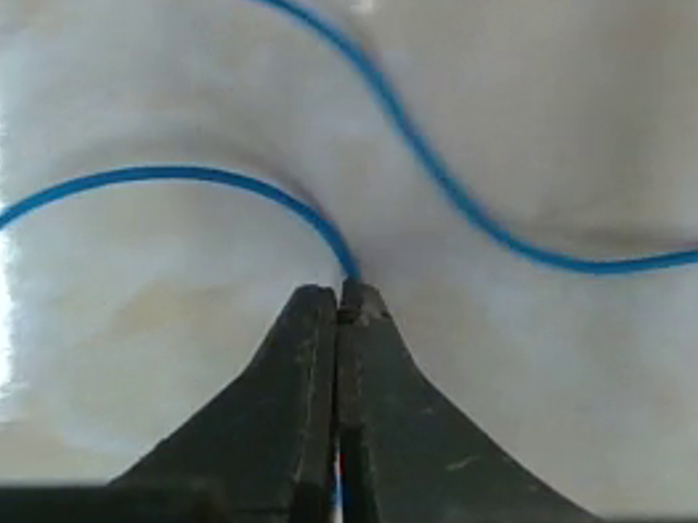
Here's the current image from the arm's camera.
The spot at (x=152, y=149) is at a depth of 15.5 cm.
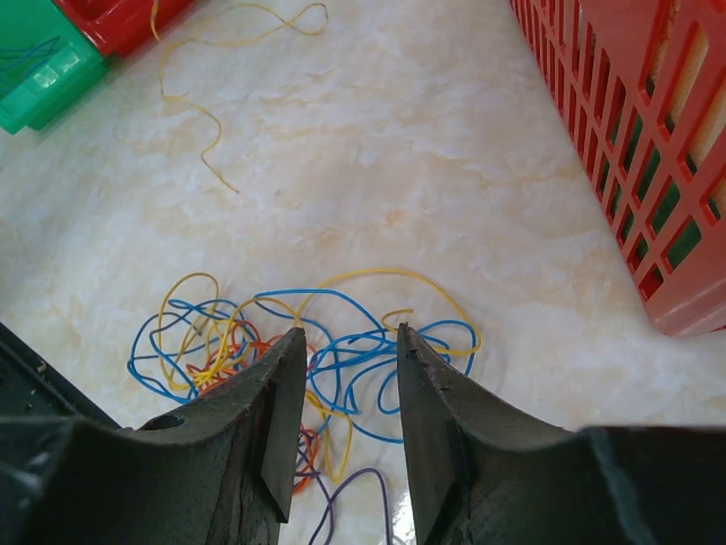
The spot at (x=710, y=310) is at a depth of 15.2 cm.
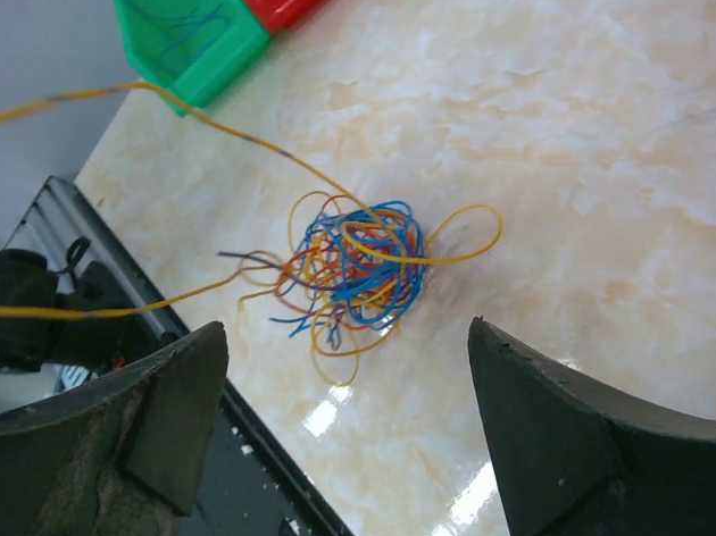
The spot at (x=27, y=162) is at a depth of 57.6 cm.
